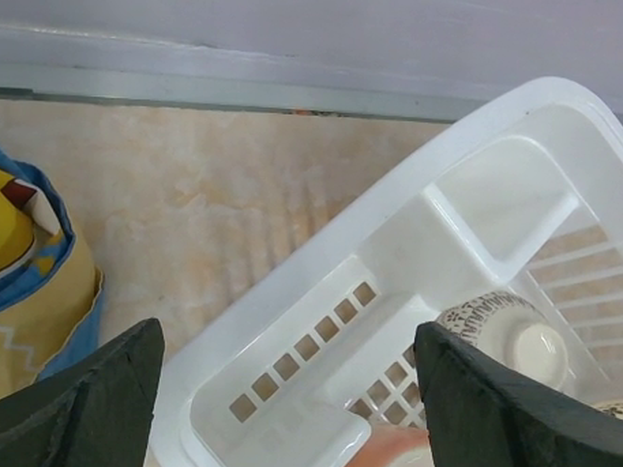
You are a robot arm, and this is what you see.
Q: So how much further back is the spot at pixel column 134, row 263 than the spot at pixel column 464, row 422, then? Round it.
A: My estimate is 24 centimetres.
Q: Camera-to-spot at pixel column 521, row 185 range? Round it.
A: That's 37 centimetres.
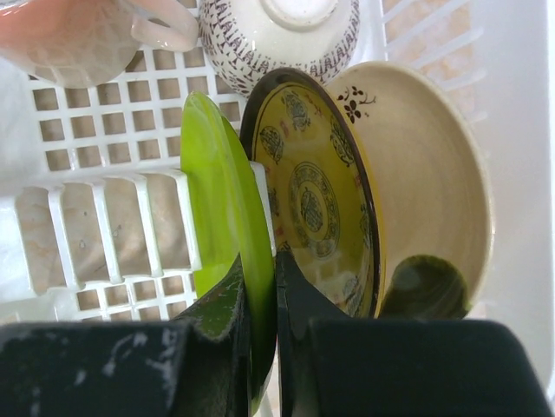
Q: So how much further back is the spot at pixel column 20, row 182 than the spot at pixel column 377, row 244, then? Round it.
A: My estimate is 11 centimetres.
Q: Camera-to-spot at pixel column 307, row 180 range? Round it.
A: That's 19 centimetres.
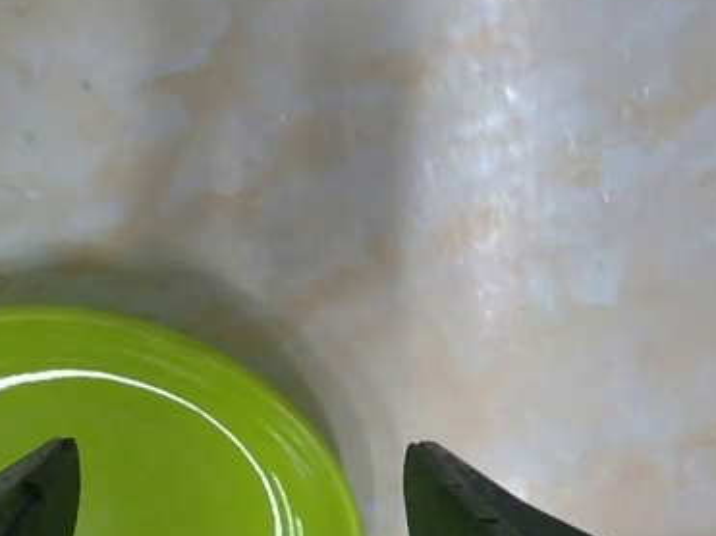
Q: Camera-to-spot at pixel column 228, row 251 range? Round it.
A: That's 18 centimetres.
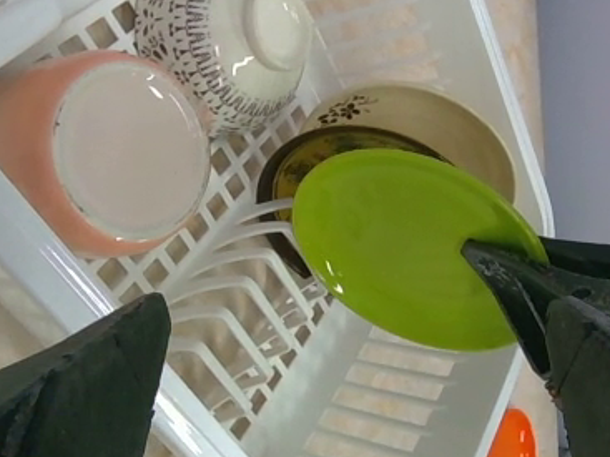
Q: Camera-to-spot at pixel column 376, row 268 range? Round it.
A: That's 37 centimetres.
